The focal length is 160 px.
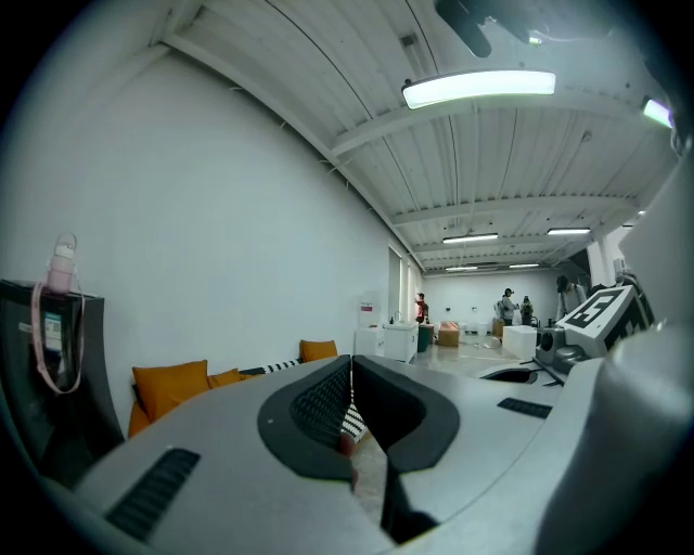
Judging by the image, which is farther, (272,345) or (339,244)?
(339,244)

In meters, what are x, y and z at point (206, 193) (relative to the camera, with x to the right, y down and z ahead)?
(-0.872, -0.506, 0.754)

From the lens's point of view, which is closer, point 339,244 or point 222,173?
point 222,173

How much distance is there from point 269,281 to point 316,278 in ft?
1.595

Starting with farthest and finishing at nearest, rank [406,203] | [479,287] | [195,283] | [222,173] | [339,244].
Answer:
[479,287] → [406,203] → [339,244] → [222,173] → [195,283]

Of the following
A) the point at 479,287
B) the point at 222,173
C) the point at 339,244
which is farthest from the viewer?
the point at 479,287

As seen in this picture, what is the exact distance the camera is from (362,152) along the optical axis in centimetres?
171.3

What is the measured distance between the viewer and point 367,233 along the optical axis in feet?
8.282

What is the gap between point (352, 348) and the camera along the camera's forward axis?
1.949 metres

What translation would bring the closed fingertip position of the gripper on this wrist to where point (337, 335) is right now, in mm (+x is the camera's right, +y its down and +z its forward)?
(-126, 602, 1612)

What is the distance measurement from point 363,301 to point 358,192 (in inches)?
65.87

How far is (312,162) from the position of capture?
157.3 centimetres

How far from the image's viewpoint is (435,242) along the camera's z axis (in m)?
4.100

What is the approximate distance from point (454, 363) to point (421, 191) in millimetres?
3183

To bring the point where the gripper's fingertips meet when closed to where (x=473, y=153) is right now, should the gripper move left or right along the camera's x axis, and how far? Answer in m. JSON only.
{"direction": "right", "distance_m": 1.509}

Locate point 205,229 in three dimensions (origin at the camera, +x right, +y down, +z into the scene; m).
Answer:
(-0.844, -0.274, 0.765)

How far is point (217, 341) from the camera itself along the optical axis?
0.778m

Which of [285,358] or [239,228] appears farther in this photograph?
[285,358]

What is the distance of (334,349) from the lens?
1471 mm

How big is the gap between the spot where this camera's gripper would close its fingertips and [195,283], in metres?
1.051

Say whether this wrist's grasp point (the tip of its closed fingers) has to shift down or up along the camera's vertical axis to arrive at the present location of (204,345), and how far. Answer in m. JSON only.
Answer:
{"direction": "down", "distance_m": 0.344}

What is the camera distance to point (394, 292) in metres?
3.651

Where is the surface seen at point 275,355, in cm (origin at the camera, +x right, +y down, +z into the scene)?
(-54.5, 59.7, 109.8)

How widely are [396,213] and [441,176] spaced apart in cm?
117.4

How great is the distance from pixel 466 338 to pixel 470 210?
4.303 m

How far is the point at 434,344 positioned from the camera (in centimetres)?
420.3

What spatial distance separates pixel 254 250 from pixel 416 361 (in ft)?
10.836
